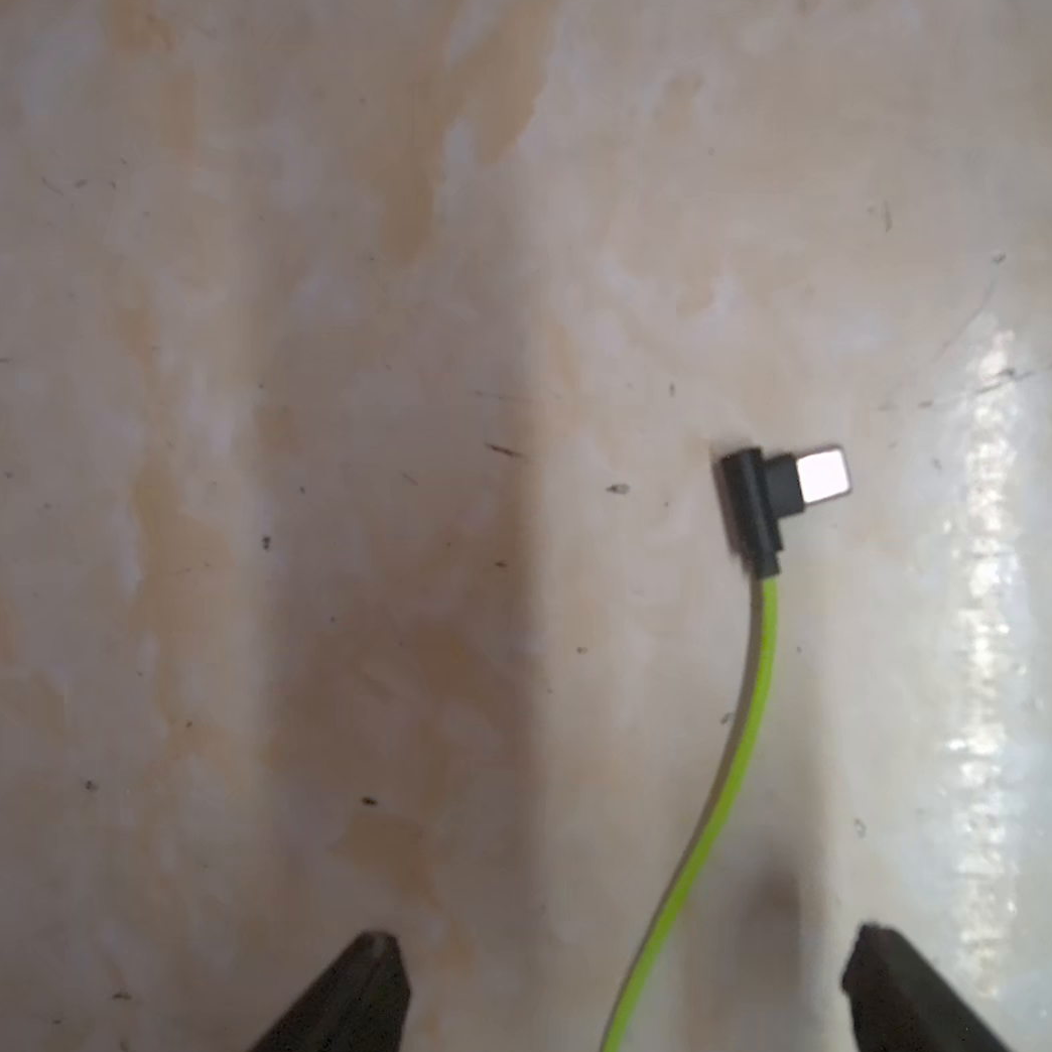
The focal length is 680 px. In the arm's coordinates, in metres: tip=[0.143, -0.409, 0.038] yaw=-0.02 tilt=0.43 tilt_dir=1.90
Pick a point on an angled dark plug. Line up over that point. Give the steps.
Angled dark plug: pixel (769, 498)
Where the gripper would land: (648, 864)
Error right in the picture: about 0.021 m
Error up in the picture: about 0.062 m
Picture right, in the arm's axes = (cos(yaw), sin(yaw)) = (cos(-0.02), sin(-0.02)) = (1.000, -0.020)
Picture up, in the arm's axes = (-sin(yaw), cos(yaw)) = (0.020, 1.000)
Move = error right * picture right + error up * picture up = 0.021 * (1.000, -0.020) + 0.062 * (0.020, 1.000) = (0.022, 0.062) m
Goal = tip + move = (0.143, -0.409) + (0.022, 0.062) = (0.165, -0.347) m
Length of the move = sqrt(0.022^2 + 0.062^2) = 0.066 m
Already lined up (within 0.02 m)? 0.066 >= 0.02, so no
